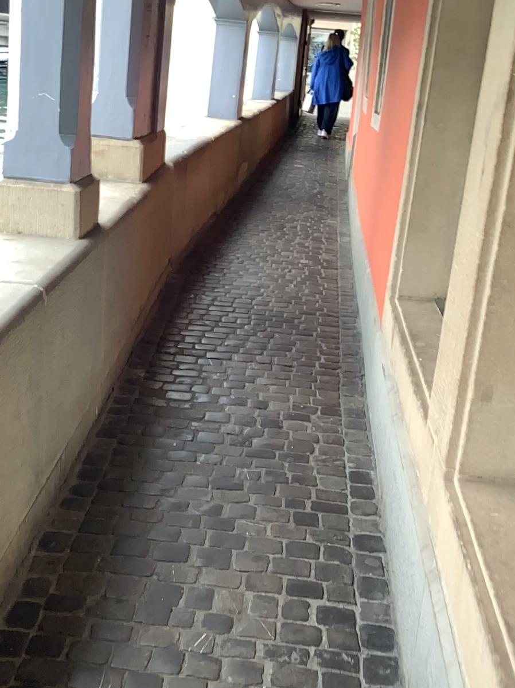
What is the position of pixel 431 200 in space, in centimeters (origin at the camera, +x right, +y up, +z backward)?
(63, 52, -335)

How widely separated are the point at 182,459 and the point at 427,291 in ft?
3.54

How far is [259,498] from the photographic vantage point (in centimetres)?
291

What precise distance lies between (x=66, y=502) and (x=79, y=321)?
565mm

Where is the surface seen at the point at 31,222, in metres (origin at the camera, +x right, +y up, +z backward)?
(-0.73, 0.39, -2.92)

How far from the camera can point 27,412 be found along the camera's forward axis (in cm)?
238

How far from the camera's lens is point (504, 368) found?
1.90 meters

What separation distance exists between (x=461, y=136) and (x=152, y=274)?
177 cm

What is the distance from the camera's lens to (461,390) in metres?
1.97

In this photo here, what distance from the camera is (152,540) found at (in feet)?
8.56

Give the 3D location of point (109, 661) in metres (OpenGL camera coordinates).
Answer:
(-0.34, -0.72, -2.10)

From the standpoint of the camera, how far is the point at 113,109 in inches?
163

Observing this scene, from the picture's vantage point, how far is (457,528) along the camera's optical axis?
1836 mm

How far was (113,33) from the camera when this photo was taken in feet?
13.2

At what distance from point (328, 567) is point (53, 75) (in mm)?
1714

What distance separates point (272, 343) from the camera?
4.34 metres

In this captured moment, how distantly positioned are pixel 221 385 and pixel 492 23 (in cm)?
223
